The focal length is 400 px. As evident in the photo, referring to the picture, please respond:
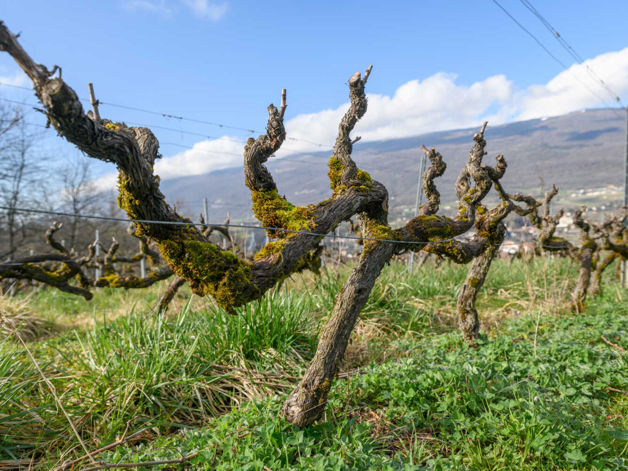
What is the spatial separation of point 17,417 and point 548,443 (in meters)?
3.87

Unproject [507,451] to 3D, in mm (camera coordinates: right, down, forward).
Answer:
(1185, 1326, 2457)

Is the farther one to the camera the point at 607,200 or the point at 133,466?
the point at 607,200

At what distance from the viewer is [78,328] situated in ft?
25.8

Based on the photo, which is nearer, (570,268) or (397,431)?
(397,431)

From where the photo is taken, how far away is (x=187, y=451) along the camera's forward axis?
8.52 ft

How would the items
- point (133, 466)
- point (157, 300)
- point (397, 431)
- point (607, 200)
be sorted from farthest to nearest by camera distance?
1. point (607, 200)
2. point (157, 300)
3. point (397, 431)
4. point (133, 466)

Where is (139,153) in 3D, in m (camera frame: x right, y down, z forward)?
(-0.82, -0.39, 1.91)

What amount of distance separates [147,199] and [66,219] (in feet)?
70.4

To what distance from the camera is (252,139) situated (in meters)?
2.69

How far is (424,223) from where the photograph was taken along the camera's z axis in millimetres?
3458

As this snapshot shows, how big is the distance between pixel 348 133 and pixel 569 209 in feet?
188

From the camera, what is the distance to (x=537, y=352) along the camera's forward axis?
13.1 ft

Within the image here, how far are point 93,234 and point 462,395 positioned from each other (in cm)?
2145

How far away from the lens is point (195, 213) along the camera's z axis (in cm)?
1327

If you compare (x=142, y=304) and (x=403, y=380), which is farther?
(x=142, y=304)

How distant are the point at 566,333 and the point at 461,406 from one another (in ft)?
9.26

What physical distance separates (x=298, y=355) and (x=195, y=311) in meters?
1.95

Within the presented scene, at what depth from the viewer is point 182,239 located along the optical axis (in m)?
2.25

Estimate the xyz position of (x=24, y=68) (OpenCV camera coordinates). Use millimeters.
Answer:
(-1015, -587, 1425)

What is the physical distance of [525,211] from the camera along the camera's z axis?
248 inches

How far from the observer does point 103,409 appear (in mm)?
3470

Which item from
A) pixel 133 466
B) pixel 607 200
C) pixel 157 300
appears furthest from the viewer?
pixel 607 200
